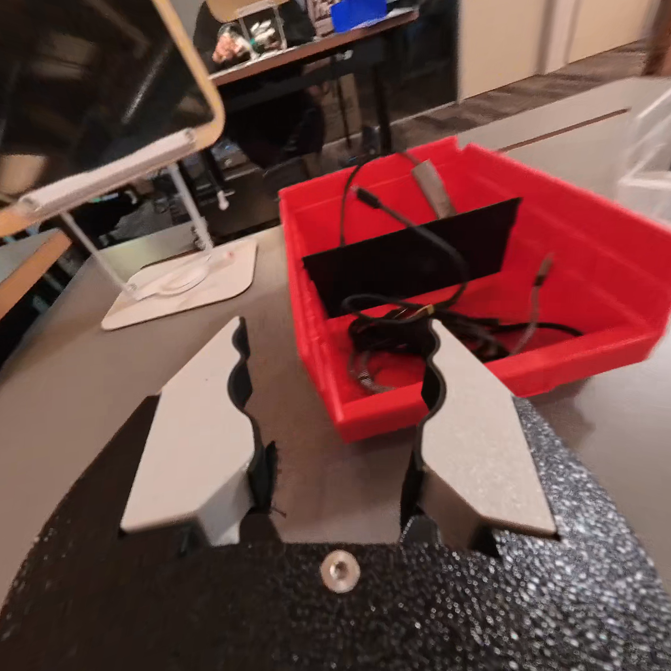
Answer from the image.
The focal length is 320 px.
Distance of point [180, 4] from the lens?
roughly 274.6 centimetres
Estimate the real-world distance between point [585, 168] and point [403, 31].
roughly 387.9 centimetres
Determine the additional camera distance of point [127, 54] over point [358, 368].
roughly 10.1 centimetres
